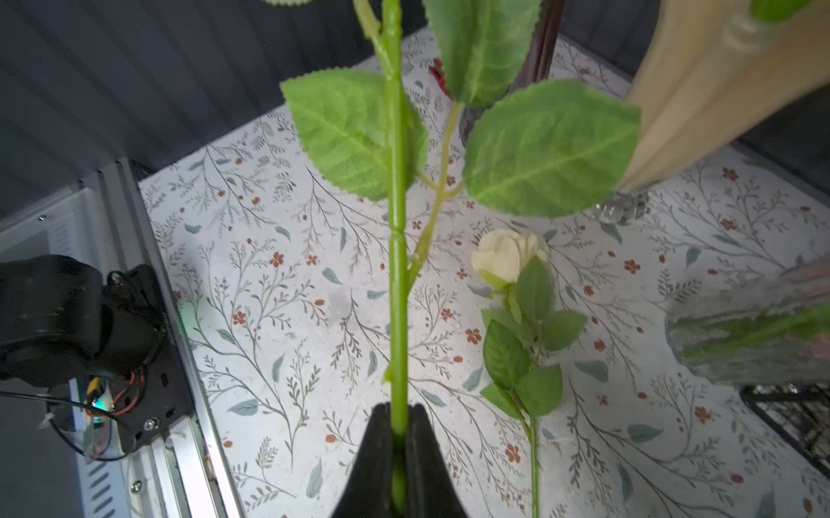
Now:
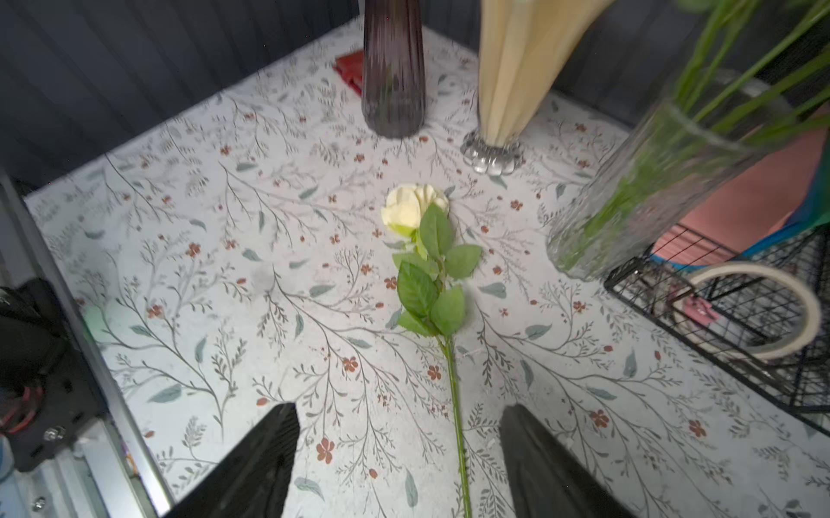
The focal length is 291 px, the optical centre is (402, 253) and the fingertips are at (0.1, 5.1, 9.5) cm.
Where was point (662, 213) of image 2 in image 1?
out of view
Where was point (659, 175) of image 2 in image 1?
out of view
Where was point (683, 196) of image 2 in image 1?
out of view
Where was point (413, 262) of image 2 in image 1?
[504, 323]
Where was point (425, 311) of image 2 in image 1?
[511, 382]
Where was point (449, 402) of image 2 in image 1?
[527, 493]
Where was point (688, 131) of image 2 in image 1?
out of view
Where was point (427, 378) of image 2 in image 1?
[504, 458]
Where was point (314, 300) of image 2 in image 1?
[390, 339]
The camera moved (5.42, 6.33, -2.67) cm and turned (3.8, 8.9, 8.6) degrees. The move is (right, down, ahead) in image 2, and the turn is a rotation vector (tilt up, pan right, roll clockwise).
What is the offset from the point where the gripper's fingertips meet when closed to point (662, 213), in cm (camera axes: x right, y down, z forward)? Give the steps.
Same point in image 1: out of view, so can't triangulate
Estimated depth ≈ 23.2 cm
Right of the camera ≈ 20.8 cm
Down from the camera ≈ -2.9 cm
From the fingertips = (right, down, depth) - fingertips = (20.8, -2.9, 23.2) - (0.1, 5.1, 9.5) = (20.7, -8.0, 13.7) cm
If I closed now, would that point be between the fingertips? no
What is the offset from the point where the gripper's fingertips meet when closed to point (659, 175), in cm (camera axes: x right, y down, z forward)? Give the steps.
Same point in image 1: out of view, so can't triangulate
Estimated depth ≈ 21.7 cm
Right of the camera ≈ 19.2 cm
Down from the camera ≈ -5.4 cm
From the fingertips = (right, down, depth) - fingertips = (19.2, -5.4, 21.7) - (0.1, 5.1, 9.5) = (19.1, -10.5, 12.2) cm
If I closed now, would that point be between the fingertips? no
